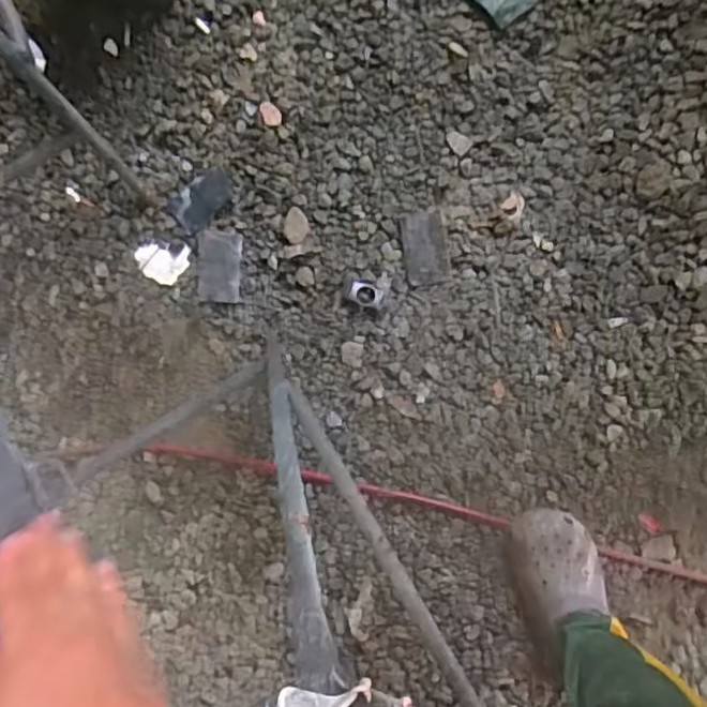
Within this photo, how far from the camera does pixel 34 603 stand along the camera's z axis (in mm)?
356

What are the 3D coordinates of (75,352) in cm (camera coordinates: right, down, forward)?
(-48.0, -0.1, 117.5)

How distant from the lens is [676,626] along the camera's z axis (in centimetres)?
103.8

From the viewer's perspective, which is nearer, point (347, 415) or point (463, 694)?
point (463, 694)

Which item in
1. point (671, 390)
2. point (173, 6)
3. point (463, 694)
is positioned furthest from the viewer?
point (173, 6)

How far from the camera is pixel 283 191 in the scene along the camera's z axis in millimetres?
1123

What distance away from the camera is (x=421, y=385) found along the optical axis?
109.0 cm

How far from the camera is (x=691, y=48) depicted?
3.405 feet

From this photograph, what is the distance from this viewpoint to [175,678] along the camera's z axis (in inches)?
45.11

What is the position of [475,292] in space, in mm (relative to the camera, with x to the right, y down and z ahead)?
(194, -97, 1087)

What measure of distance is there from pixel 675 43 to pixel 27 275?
3.670 feet

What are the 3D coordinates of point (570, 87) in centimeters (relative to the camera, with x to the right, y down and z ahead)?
(34.0, -41.7, 106.6)

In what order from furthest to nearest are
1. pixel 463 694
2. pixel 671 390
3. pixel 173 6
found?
pixel 173 6 → pixel 671 390 → pixel 463 694

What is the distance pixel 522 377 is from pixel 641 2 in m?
0.603

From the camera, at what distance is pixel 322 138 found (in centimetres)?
111.6

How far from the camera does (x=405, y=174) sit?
3.617ft

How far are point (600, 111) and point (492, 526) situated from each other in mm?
671

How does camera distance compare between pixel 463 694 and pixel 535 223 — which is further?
pixel 535 223

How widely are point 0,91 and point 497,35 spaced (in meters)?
0.856

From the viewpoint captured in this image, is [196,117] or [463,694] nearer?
[463,694]

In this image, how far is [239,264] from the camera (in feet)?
3.725

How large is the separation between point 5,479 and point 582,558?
2.784 ft

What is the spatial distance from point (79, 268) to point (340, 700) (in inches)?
37.27
